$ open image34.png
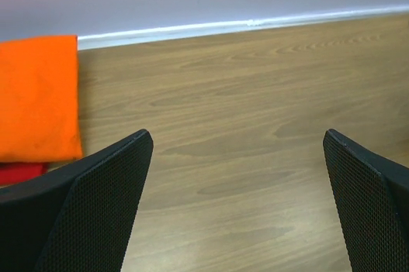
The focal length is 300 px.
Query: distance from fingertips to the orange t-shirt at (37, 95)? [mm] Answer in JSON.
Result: {"value_mm": 437}
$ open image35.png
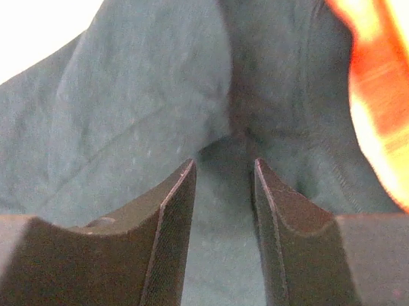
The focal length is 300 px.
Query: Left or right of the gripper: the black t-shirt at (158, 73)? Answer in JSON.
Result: {"value": "left"}
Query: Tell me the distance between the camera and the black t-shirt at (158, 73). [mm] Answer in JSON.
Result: {"value_mm": 164}
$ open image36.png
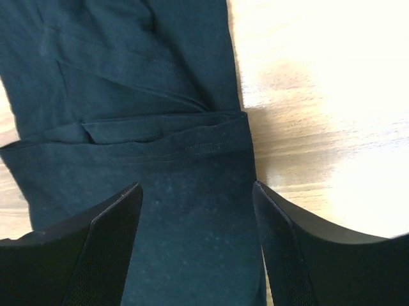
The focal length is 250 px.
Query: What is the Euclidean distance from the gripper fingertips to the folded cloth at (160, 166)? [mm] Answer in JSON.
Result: {"value_mm": 68}
